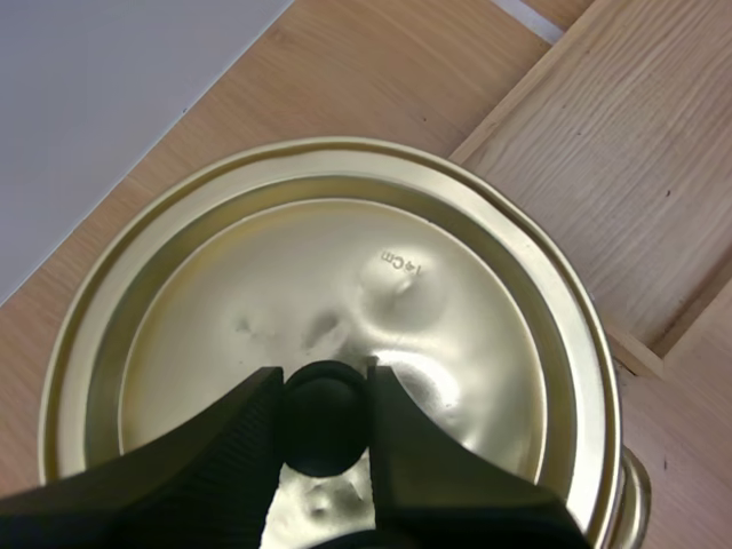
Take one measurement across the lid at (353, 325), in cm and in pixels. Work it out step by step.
Actual size: about 15.8 cm
Opposite edges: (78, 295), (608, 354)
Apparent size = sqrt((608 - 78)^2 + (354 - 295)^2) = 533 px
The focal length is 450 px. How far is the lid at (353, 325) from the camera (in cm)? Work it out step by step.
Distance = focal length * actual size / apparent size = 450 * 15.8 / 533 = 13.3 cm
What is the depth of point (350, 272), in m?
0.14
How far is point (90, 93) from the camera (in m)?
0.28
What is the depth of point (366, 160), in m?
0.14
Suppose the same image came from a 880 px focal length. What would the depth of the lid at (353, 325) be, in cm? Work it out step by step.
Distance = focal length * actual size / apparent size = 880 * 15.8 / 533 = 26.1 cm
